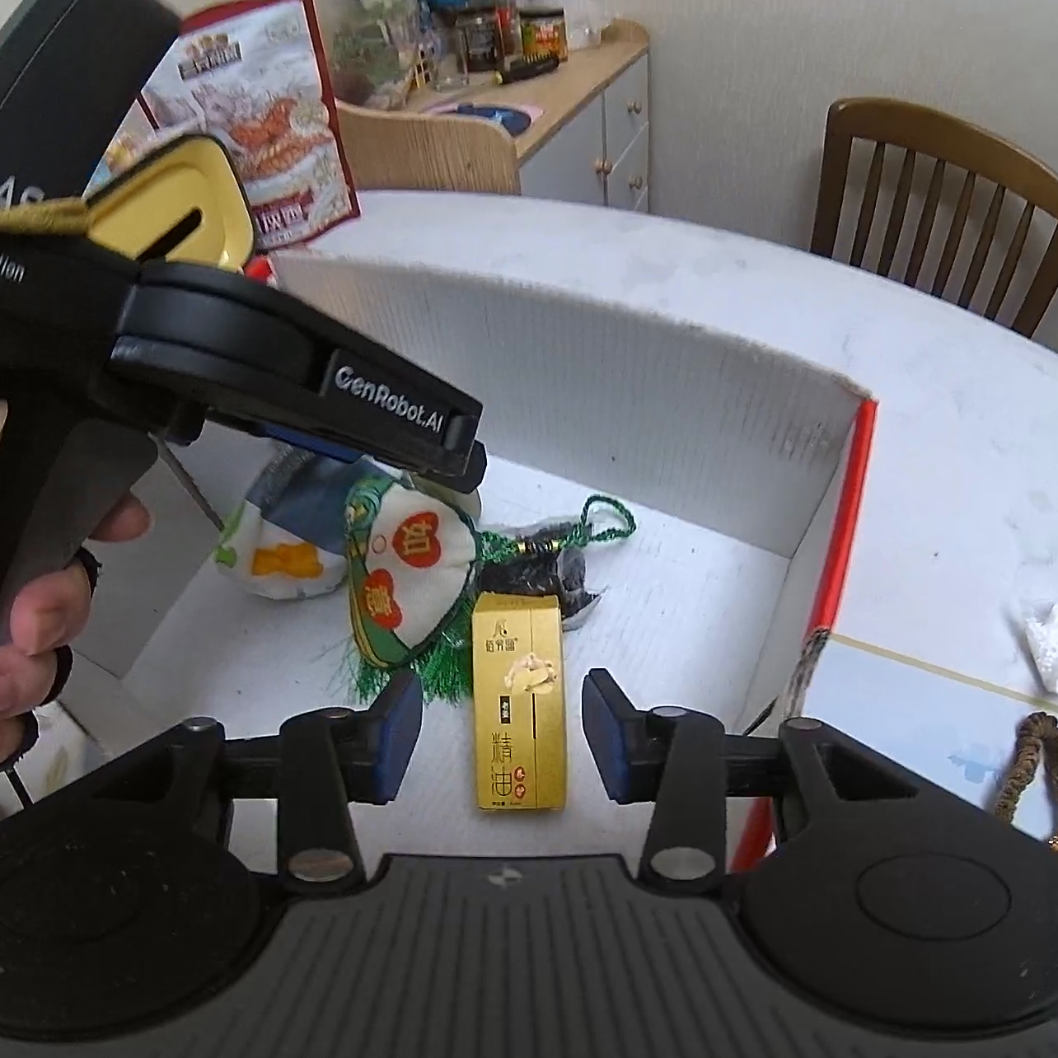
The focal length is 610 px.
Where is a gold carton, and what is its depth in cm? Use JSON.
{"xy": [515, 632], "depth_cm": 20.8}
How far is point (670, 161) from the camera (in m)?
0.930
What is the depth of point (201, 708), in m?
0.253
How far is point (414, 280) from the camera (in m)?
0.242
